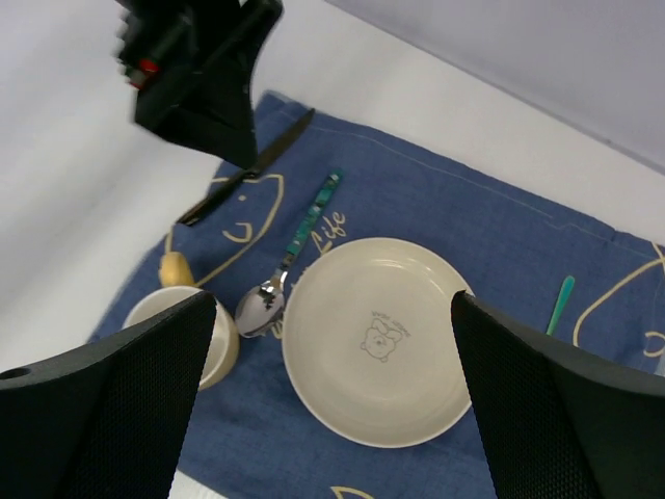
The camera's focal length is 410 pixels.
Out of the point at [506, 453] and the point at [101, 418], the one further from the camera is the point at [506, 453].
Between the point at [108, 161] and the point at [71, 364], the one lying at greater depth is the point at [108, 161].
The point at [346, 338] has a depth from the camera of 40.8 centimetres.
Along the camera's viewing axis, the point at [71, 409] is 7.0 centimetres out.
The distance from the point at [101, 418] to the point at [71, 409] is 1.1 centimetres.
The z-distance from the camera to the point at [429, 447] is 37.4 centimetres.
